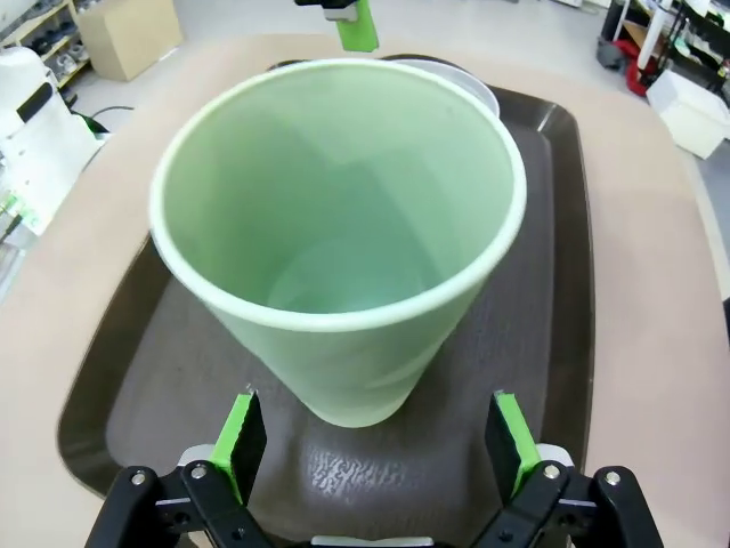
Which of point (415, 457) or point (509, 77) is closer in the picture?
point (415, 457)

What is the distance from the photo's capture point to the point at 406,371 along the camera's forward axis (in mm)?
112

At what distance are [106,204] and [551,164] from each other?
385 millimetres

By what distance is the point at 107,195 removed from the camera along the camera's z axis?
31.3 centimetres

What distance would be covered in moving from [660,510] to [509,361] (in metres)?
0.144

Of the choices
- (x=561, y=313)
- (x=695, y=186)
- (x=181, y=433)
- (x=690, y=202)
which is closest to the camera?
(x=181, y=433)

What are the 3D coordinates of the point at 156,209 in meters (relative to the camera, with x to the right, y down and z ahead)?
(-0.048, -0.017, 0.083)

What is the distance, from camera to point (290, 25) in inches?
86.86

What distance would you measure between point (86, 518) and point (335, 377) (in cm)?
22.1

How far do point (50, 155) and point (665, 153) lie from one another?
728mm

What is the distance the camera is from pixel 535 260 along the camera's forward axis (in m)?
0.268

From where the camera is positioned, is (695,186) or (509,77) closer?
(509,77)

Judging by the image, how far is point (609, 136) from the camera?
35.0cm

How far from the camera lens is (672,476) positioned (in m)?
0.192

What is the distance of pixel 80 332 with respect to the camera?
0.246 meters

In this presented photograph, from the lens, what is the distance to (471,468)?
201 millimetres

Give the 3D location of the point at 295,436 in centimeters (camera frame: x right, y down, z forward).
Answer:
(-4.0, 8.3, 21.1)
